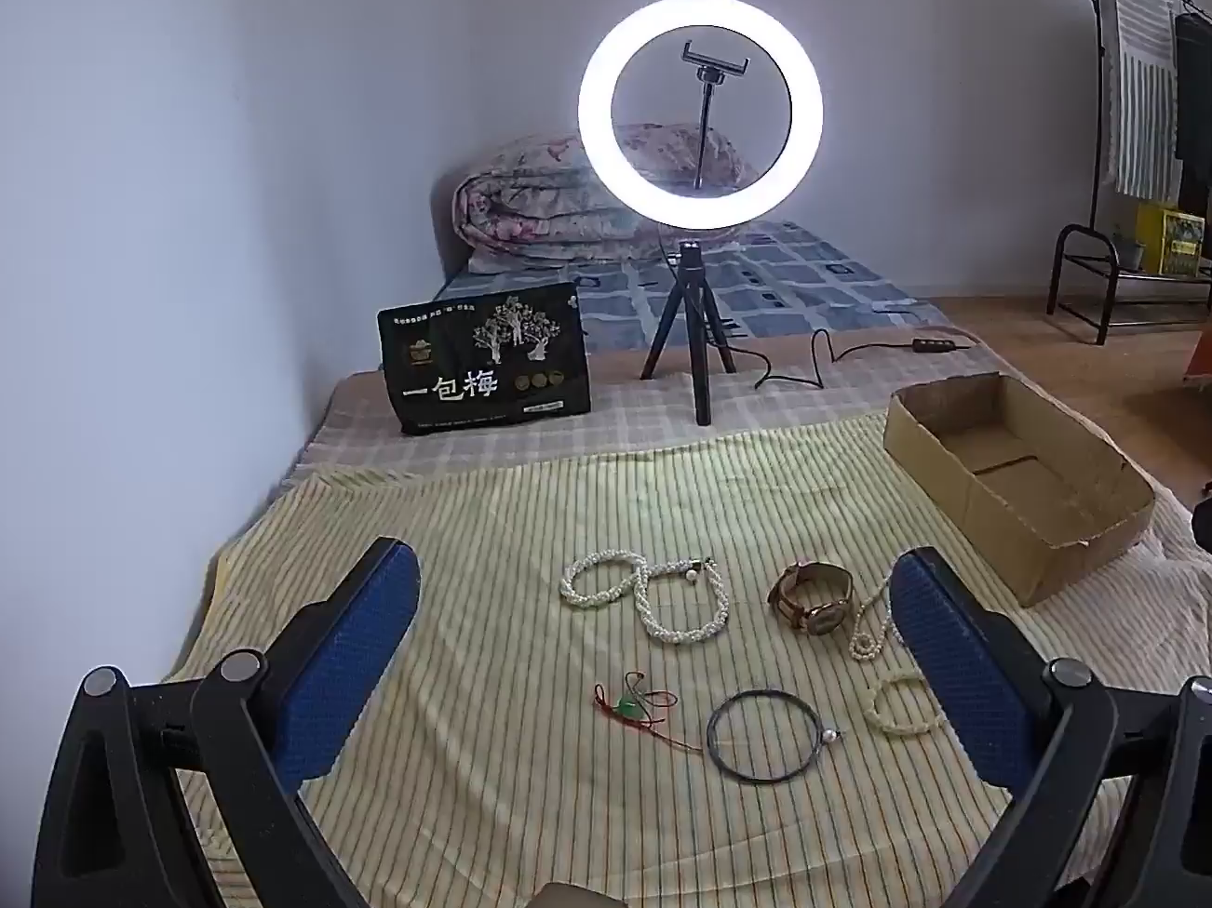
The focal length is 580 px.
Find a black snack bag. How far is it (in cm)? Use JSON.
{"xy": [499, 357], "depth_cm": 63.0}
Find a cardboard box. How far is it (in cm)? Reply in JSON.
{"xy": [1043, 496], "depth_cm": 44.8}
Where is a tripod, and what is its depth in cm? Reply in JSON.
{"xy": [691, 286], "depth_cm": 64.3}
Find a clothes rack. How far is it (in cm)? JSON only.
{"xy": [1104, 265], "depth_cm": 157.2}
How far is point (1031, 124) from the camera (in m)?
1.71
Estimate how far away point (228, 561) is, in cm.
39.2
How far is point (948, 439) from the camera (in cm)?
55.0
